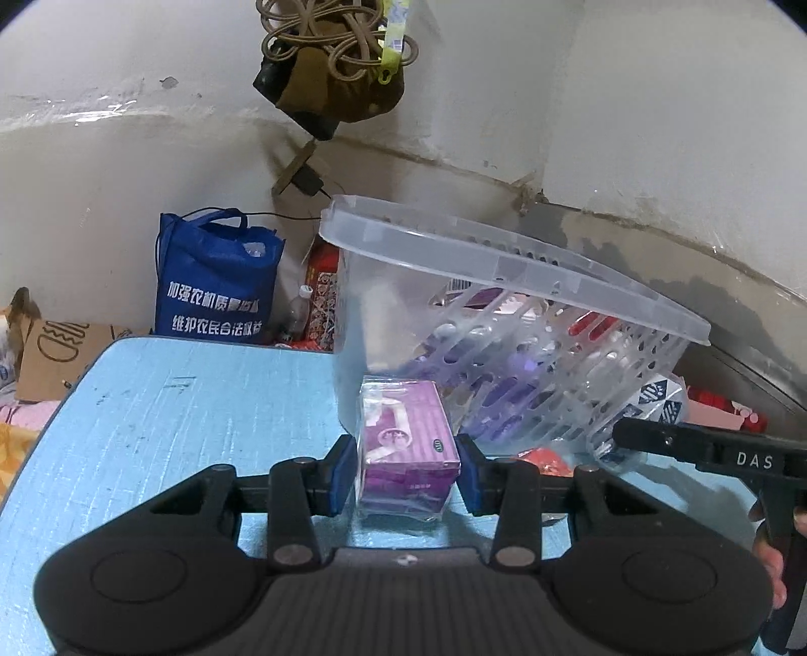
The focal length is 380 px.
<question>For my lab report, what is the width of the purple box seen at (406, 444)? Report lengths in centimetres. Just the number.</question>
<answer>3.7</answer>
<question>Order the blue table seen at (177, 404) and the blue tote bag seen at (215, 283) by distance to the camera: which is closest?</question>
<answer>blue table</answer>
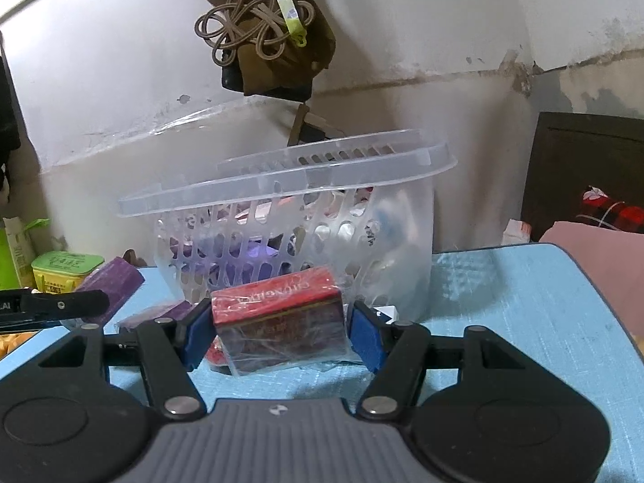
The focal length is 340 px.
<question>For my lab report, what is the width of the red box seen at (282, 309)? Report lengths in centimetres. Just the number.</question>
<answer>4.7</answer>
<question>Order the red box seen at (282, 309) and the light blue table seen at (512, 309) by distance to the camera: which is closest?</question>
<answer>red box</answer>
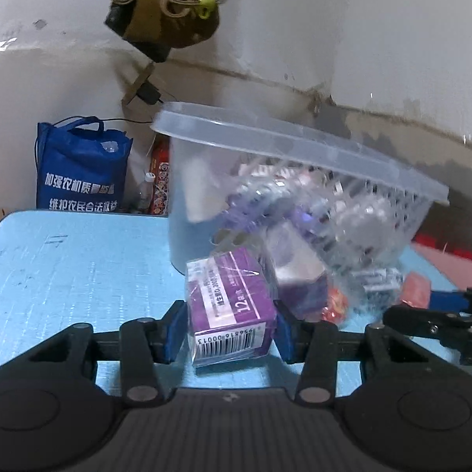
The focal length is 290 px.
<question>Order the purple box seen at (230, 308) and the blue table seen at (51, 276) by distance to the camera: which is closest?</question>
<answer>purple box</answer>
